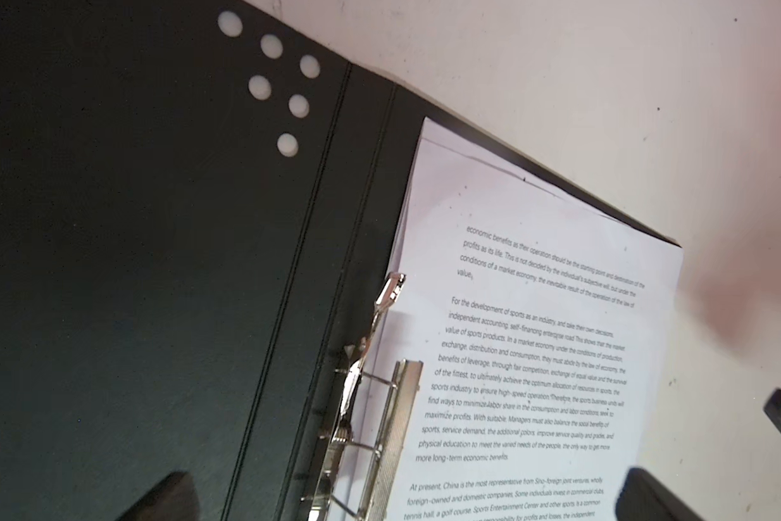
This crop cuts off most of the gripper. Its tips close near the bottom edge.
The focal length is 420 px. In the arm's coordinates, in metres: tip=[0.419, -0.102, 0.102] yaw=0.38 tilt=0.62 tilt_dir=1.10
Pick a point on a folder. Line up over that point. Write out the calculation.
Folder: at (86, 287)
Spot straight below the gripper: (291, 380)
Gap right in the picture ≈ -0.065 m
Gap up in the picture ≈ 0.040 m
Picture right, in the arm's axes = (cos(yaw), sin(yaw)) = (cos(0.38), sin(0.38)) = (0.929, 0.371)
Picture up, in the arm's axes = (-sin(yaw), cos(yaw)) = (-0.371, 0.929)
Move = gap right × picture right + gap up × picture up = -0.065 × (0.929, 0.371) + 0.040 × (-0.371, 0.929) = (-0.075, 0.013) m
Goal = tip + move = (0.419, -0.102) + (-0.075, 0.013) = (0.344, -0.089) m
Length of the move = √((-0.075)² + 0.013²) = 0.076 m
Already lined up (within 0.02 m)? 0.076 ≥ 0.02, so no
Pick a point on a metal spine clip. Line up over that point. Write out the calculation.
Metal spine clip: at (335, 440)
Spot straight below the gripper: (291, 380)
Gap right in the picture ≈ 0.015 m
Gap up in the picture ≈ -0.023 m
Picture right, in the arm's axes = (cos(yaw), sin(yaw)) = (cos(0.38), sin(0.38)) = (0.929, 0.371)
Picture up, in the arm's axes = (-sin(yaw), cos(yaw)) = (-0.371, 0.929)
Move = gap right × picture right + gap up × picture up = 0.015 × (0.929, 0.371) + (-0.023) × (-0.371, 0.929) = (0.022, -0.016) m
Goal = tip + move = (0.419, -0.102) + (0.022, -0.016) = (0.441, -0.118) m
Length of the move = √(0.022² + (-0.016)²) = 0.027 m
Already lined up (within 0.02 m)? 0.027 ≥ 0.02, so no
